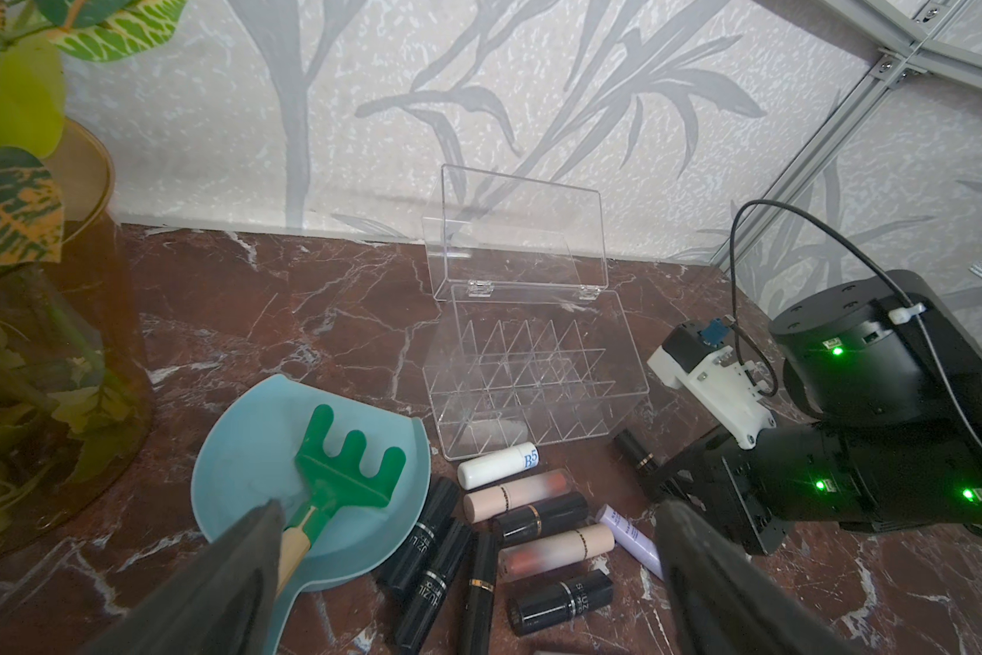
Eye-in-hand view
<question>In a horizontally flipped copy of this photo, which side would the blue dustpan be on compared with the lilac tube, left or right?</question>
<answer>Right</answer>
<question>To slide the blue dustpan away from the lilac tube, which way should I push it, right or left, from the camera's view?</question>
<answer>Left</answer>
